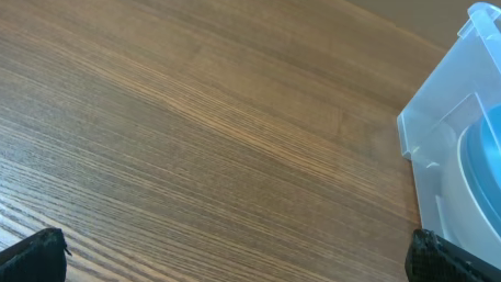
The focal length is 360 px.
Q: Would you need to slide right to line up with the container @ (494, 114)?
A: Yes
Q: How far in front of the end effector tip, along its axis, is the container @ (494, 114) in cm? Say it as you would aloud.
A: Seventeen centimetres
